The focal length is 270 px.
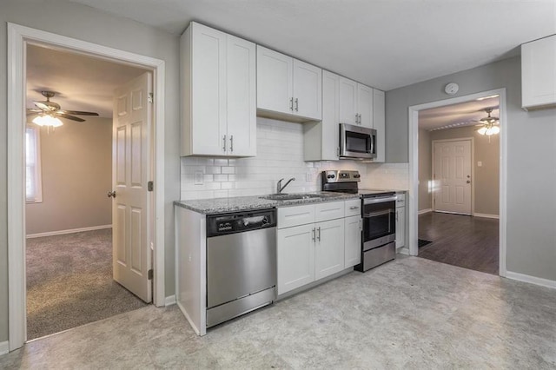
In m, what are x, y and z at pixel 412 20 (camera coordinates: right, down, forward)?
(1.14, -1.40, 2.26)

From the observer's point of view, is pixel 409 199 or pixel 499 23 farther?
pixel 409 199

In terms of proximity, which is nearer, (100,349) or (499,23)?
(100,349)

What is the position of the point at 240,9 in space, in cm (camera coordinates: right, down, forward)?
(-30, -138, 209)

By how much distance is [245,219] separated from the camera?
2.11 m

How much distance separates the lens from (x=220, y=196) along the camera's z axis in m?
2.74

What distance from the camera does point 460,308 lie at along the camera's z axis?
7.51 feet

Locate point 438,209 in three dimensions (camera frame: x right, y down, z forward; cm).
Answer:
(466, 72, 774)

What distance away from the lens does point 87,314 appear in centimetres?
224

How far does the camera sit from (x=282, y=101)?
9.25 ft

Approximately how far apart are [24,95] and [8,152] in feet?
1.34

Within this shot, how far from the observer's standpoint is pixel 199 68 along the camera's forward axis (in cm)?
226

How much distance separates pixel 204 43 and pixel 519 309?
3524 millimetres

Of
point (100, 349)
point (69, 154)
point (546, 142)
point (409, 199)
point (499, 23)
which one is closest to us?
point (100, 349)

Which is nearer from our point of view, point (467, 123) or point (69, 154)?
point (69, 154)

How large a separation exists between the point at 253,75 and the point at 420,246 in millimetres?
3619

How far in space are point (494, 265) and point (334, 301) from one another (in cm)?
239

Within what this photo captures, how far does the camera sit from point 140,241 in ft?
8.23

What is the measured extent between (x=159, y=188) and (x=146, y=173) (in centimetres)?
20

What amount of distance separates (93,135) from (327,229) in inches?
215

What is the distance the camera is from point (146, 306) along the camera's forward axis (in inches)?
93.8

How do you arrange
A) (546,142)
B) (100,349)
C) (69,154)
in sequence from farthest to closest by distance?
(69,154)
(546,142)
(100,349)

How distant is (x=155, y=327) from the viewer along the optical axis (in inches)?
80.7
